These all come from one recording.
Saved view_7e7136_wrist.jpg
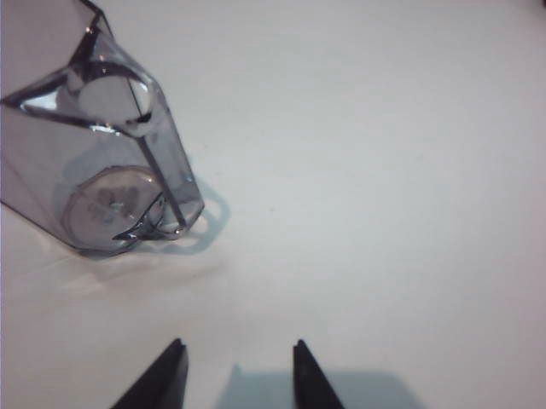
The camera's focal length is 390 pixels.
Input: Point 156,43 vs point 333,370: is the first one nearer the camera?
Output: no
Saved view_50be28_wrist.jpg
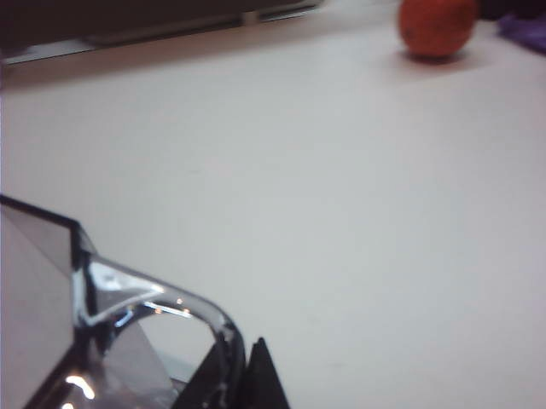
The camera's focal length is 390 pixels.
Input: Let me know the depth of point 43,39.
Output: roughly 0.510 metres
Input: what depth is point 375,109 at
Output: roughly 0.345 metres
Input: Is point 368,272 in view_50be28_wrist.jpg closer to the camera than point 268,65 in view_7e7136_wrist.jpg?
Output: yes
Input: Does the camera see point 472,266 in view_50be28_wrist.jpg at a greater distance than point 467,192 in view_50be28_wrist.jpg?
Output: no
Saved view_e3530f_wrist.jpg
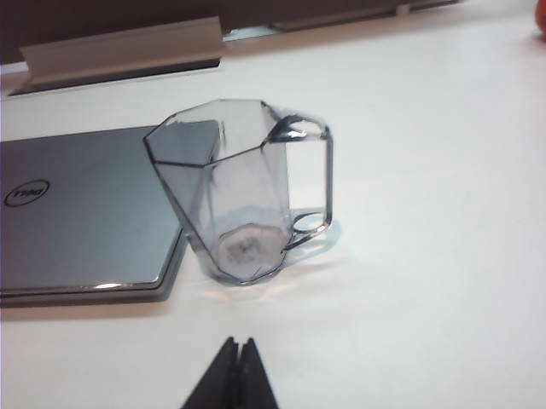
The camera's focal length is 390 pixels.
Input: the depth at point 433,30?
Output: roughly 0.611 metres
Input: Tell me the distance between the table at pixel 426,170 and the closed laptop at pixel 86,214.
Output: roughly 0.284 metres
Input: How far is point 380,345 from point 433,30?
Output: roughly 0.562 metres
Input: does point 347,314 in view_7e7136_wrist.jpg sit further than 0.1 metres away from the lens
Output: yes
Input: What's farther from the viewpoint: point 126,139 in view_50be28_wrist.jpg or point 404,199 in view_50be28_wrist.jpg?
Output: point 126,139 in view_50be28_wrist.jpg
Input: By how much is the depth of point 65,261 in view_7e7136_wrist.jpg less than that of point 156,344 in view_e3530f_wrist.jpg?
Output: 0.032 metres
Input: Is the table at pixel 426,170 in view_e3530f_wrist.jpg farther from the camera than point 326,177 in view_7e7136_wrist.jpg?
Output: yes
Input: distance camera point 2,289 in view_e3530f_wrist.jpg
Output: roughly 0.264 metres
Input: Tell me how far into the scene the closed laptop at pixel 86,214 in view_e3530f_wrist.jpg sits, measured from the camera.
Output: roughly 0.317 metres
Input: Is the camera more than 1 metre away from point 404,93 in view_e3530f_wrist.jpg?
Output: no
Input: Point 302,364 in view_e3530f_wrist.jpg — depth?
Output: roughly 0.211 metres
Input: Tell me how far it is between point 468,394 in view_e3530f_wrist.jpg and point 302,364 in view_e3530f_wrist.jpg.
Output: roughly 0.082 metres
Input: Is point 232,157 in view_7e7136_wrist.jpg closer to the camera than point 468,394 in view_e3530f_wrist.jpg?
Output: no
